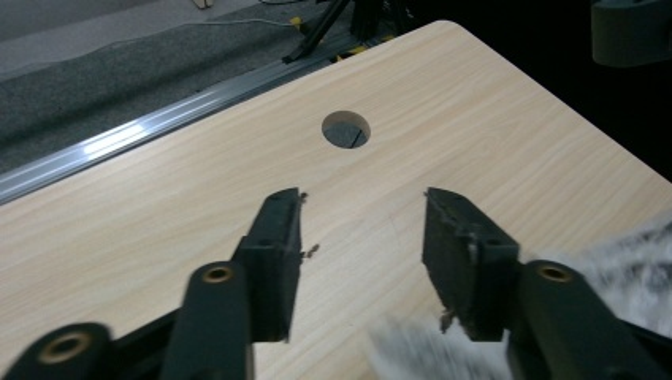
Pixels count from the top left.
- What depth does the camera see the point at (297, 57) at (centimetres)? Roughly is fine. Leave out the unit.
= 130
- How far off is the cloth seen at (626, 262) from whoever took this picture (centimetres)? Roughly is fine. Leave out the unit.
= 30
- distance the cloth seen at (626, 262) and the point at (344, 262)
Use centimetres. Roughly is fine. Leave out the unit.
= 25
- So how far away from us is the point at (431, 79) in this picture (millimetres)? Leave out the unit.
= 399
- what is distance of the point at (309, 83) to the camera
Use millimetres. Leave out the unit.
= 374
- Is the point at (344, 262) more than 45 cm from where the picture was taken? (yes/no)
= no
